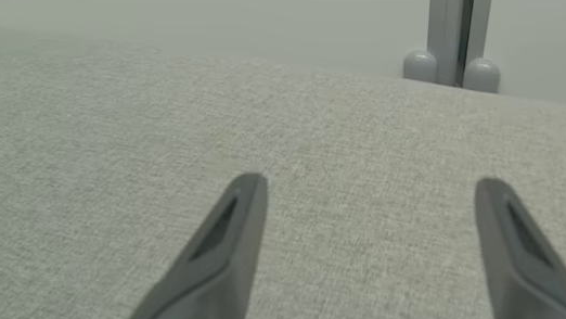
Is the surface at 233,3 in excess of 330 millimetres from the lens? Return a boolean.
True
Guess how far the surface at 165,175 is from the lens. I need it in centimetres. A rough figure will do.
The depth is 24 centimetres.
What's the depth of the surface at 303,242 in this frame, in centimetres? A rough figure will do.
I'd estimate 20 centimetres.
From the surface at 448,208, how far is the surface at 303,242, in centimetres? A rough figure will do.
Roughly 6 centimetres.
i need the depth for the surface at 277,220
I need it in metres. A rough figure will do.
Around 0.21 metres.
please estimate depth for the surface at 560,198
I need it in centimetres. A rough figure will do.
Approximately 21 centimetres.
